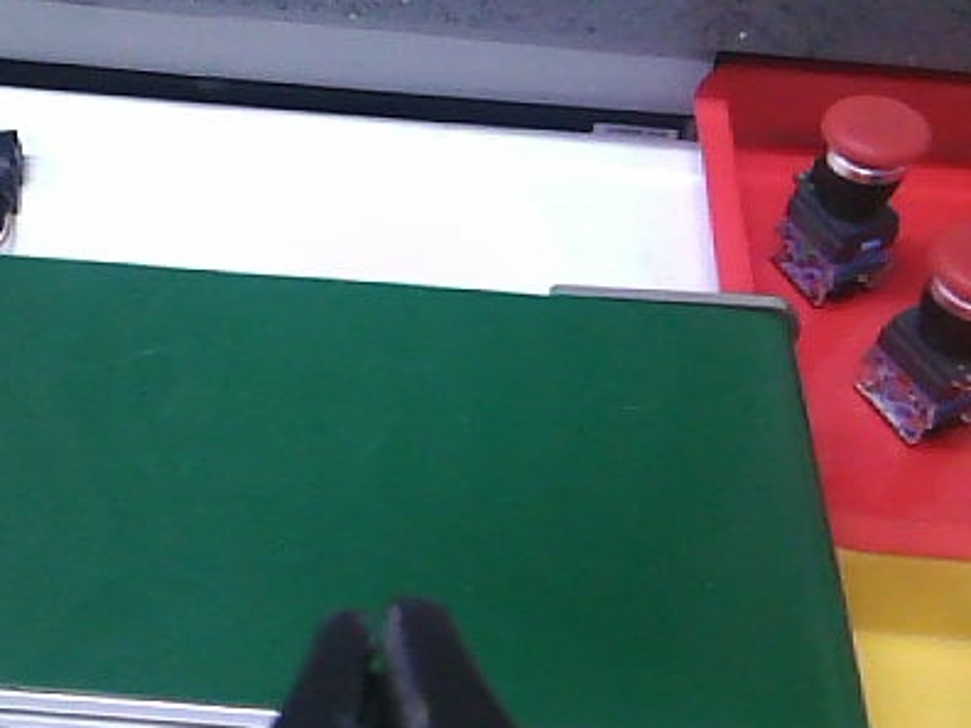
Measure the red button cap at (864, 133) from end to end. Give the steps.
Actual span ≈ 3.7 cm
Edge pixels: (822, 133), (930, 133)
Span in the image = 930 - 822 = 108 px
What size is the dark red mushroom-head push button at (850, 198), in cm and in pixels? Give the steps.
Actual span ≈ 8.1 cm
Edge pixels: (811, 299), (890, 99)
Span in the image = √((890 - 811)² + (299 - 99)²) = 215 px
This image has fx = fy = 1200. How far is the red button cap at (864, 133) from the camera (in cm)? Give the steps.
Depth = focal length · actual span / span in the image = 1200 · 3.7 / 108 = 41.1 cm
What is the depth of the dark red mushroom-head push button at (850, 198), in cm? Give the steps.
Depth = focal length · actual span / span in the image = 1200 · 8.1 / 215 = 45.2 cm
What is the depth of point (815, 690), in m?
0.30
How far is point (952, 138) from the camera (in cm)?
52.4
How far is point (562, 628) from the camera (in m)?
0.31
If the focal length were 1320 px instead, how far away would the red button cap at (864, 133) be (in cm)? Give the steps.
Depth = focal length · actual span / span in the image = 1320 · 3.7 / 108 = 45.2 cm
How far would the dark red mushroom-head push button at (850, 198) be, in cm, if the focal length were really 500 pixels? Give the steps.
Depth = focal length · actual span / span in the image = 500 · 8.1 / 215 = 18.8 cm
